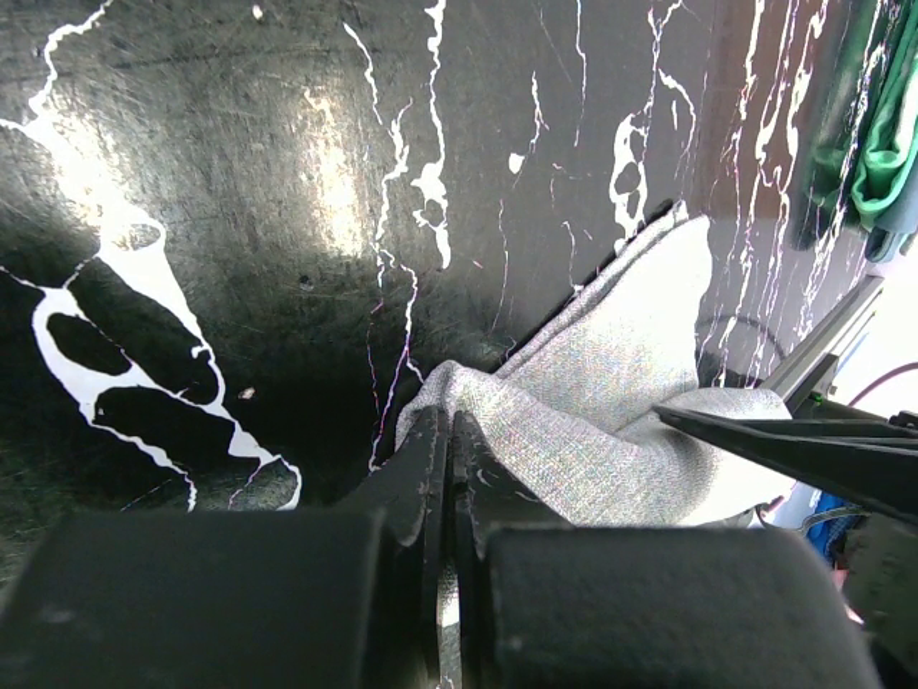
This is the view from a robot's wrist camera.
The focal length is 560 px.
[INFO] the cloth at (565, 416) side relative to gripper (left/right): right
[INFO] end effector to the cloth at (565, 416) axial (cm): 1
